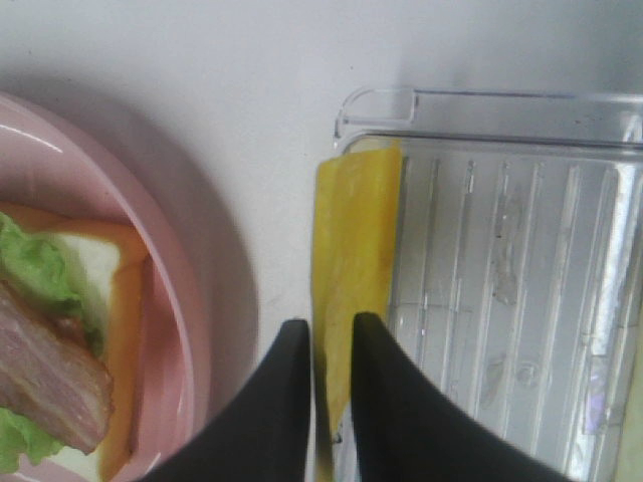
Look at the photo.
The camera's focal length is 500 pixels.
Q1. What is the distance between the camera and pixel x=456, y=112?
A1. about 17.2 cm

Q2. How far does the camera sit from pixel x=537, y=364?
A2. about 18.2 cm

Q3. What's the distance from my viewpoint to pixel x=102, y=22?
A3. about 19.3 cm

